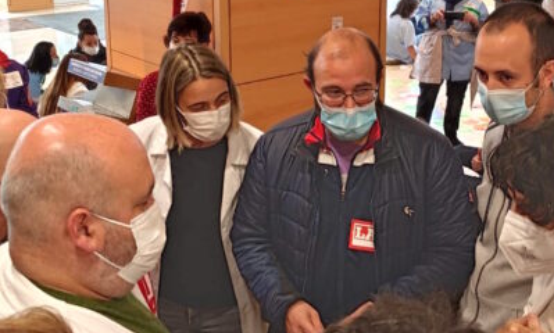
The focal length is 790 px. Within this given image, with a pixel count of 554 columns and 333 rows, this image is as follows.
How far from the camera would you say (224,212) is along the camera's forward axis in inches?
107

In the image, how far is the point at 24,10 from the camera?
50.7 feet

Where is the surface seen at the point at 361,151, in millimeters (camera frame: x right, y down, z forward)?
(262, -45, 2419)

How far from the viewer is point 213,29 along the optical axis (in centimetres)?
484

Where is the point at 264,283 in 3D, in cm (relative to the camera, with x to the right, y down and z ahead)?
(-4, 37, 246)

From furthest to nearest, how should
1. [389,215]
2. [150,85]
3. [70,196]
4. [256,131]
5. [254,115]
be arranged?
[254,115] > [150,85] > [256,131] > [389,215] > [70,196]

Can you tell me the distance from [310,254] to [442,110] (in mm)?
6308

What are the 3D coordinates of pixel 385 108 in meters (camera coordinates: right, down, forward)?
(0.35, -0.18, 2.50)

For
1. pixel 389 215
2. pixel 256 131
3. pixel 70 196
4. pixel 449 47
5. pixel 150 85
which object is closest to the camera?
pixel 70 196

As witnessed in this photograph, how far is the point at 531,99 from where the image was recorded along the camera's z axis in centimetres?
250

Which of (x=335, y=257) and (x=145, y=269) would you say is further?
(x=335, y=257)

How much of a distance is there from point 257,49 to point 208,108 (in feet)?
7.91

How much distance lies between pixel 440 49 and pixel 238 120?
4.27 metres

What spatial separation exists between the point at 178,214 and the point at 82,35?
368 cm

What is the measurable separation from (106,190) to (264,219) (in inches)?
40.1

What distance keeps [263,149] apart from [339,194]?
1.04 feet

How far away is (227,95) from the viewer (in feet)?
8.83

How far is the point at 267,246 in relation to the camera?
2543 mm

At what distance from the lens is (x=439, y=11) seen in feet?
22.1

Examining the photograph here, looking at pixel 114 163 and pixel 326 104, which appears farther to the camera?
pixel 326 104

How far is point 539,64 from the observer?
8.18ft

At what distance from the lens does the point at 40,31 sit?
13.2 m

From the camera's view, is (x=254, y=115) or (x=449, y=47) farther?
(x=449, y=47)
